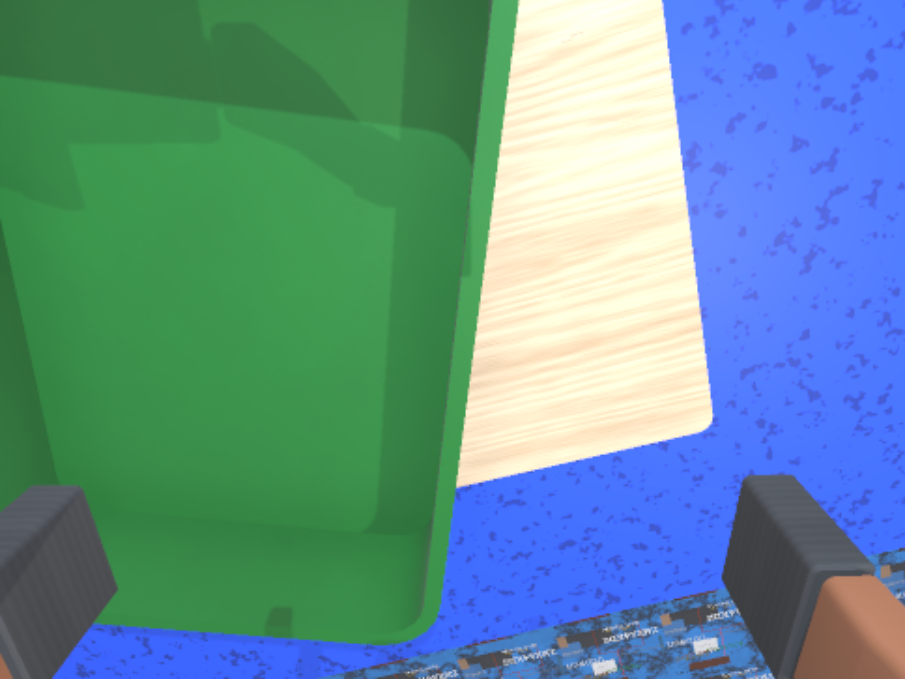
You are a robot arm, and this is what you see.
Operator: What's the approach-axis offset to the bin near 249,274 from the fingertips?
(A) 0.173 m (B) 0.489 m (C) 0.821 m (D) 0.291 m
Robot: (A) 0.173 m
Operator: Need the left-right offset of the bin wrt the fingertips.
(A) right by 0.098 m (B) left by 0.098 m
Robot: (B) left by 0.098 m
Operator: For the TCP to reach point 720,86, what translation is needed in the TCP frame?
(A) left by 0.117 m, down by 0.078 m and forward by 0.175 m (B) left by 0.117 m, up by 0.078 m and forward by 0.175 m (C) right by 0.117 m, down by 0.078 m and forward by 0.175 m (D) right by 0.117 m, up by 0.078 m and forward by 0.175 m
Robot: (D) right by 0.117 m, up by 0.078 m and forward by 0.175 m
Operator: How much should the hand move up or down, in its own frame, to line up with point 51,4?
(A) up by 0.108 m (B) down by 0.108 m
Robot: (A) up by 0.108 m
